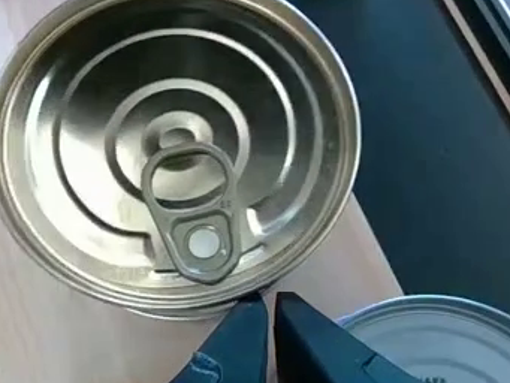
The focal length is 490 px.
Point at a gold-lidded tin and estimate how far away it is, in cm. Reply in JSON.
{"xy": [177, 65], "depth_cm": 12.7}
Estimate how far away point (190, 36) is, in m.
0.126
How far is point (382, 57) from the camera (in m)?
0.392
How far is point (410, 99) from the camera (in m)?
0.382
